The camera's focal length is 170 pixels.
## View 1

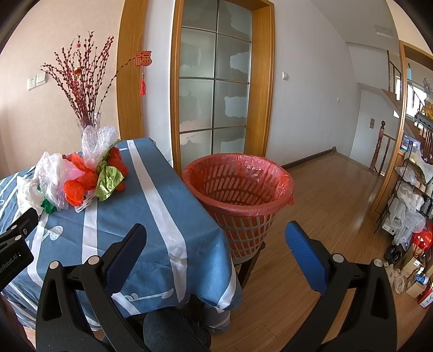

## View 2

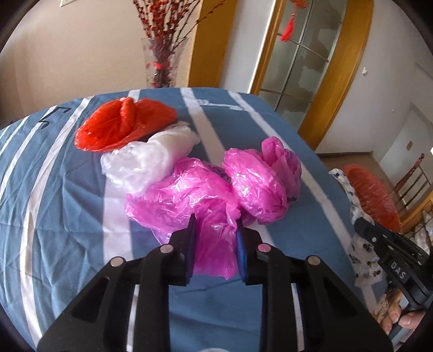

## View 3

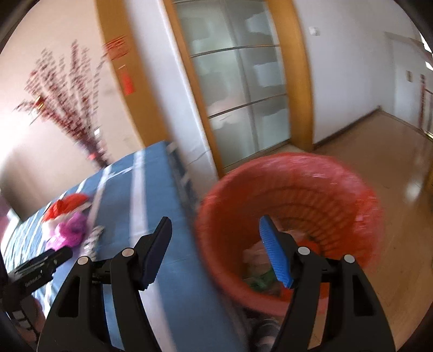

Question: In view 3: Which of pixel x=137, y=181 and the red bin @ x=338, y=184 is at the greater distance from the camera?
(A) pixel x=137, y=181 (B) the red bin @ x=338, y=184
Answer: A

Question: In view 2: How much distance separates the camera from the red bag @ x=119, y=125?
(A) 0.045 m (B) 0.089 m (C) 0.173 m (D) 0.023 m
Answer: C

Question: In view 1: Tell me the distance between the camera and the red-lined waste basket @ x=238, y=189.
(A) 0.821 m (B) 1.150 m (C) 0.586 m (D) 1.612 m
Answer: C

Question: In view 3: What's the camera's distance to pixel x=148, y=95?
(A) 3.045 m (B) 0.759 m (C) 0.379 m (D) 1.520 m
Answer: B

